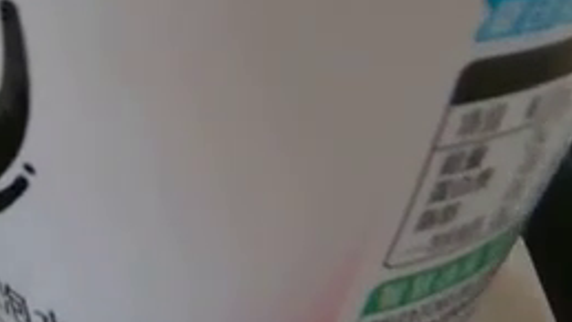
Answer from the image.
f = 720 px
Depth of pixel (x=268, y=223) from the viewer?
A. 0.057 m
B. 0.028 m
A
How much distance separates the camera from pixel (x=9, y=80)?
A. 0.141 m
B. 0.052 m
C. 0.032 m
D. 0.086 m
B
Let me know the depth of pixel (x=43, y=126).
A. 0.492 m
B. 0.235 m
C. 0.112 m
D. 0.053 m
D
